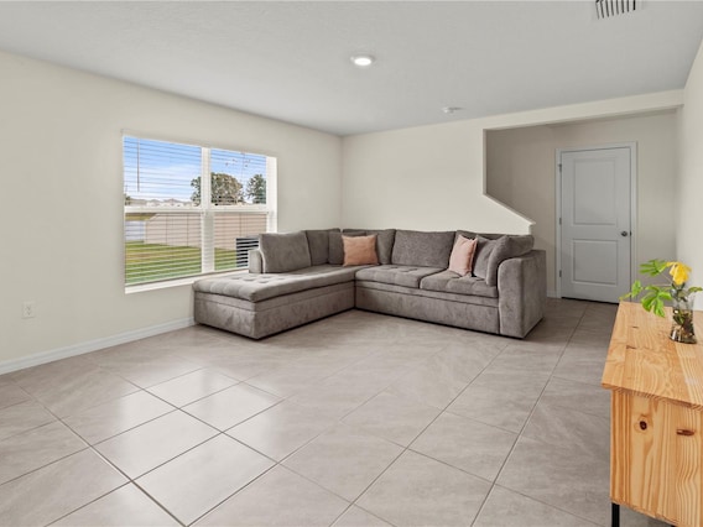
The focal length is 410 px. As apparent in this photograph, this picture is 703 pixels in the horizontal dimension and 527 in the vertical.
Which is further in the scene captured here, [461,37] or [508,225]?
[508,225]

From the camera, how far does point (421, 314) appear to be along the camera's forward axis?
4.32m

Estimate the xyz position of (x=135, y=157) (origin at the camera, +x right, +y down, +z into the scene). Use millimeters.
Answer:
(-1959, -963, 3837)

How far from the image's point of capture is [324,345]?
3.58 meters

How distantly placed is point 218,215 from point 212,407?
2.63m

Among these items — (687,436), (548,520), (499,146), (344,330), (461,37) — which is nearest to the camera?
(687,436)

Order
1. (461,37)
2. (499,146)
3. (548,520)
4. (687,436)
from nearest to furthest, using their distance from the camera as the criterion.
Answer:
(687,436) < (548,520) < (461,37) < (499,146)

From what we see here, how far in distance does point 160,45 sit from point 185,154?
1.47 metres

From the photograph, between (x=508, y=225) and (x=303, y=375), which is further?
(x=508, y=225)

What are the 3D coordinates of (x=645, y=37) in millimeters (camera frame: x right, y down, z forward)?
(1951, -1498, 2662)

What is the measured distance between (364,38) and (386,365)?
2.28 m

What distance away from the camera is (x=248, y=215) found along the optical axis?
4.97 m

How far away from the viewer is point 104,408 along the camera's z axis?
8.08 ft

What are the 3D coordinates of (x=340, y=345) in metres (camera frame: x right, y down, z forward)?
(-0.09, 0.71, 3.57)

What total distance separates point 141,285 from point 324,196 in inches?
110

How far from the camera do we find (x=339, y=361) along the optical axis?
10.4ft

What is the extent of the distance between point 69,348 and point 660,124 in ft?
21.0

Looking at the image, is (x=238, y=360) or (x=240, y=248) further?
(x=240, y=248)

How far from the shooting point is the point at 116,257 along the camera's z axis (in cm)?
372

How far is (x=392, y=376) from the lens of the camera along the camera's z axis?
2.87 meters

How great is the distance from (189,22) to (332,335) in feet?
8.67

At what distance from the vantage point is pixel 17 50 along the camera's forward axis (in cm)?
299

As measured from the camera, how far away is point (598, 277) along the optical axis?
5.19 m
